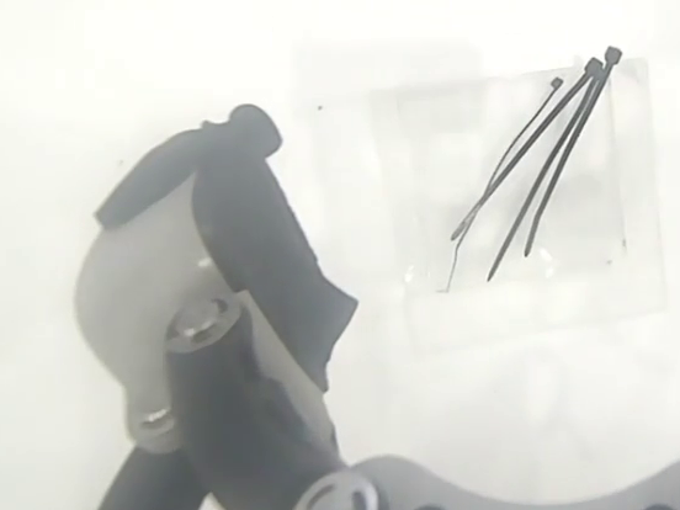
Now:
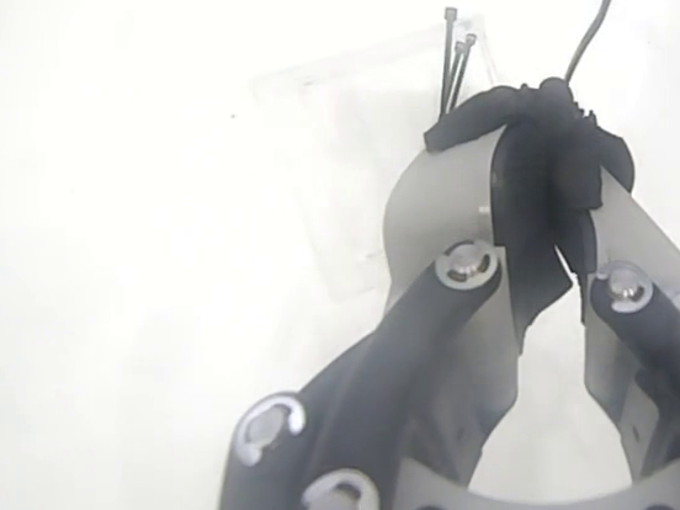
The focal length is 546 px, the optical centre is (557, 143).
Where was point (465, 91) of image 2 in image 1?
[584, 119]
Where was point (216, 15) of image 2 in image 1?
out of view
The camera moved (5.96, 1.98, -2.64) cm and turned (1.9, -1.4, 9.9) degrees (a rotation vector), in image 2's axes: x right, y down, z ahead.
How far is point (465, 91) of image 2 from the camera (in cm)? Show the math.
Same point in image 1: (584, 119)
Lens distortion: small
With the camera's turn undone = (584, 119) rotated by (-1.9, 1.4, -9.9) degrees = (594, 132)
Shift in x = 594 − 465 = 129 px
Pixels from centre = 594 − 557 = 37 px
Depth = (focal length × move right − pixels from centre × move ahead) / shift = (546 × 5.96 − 37 × (-2.64)) / 129 = (3254.16 − (-97.68)) / 129 = 3351.84 / 129 = 26.0 cm
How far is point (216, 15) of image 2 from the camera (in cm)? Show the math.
Same point in image 1: out of view, so can't triangulate
Estimated depth ≈ 24.1 cm
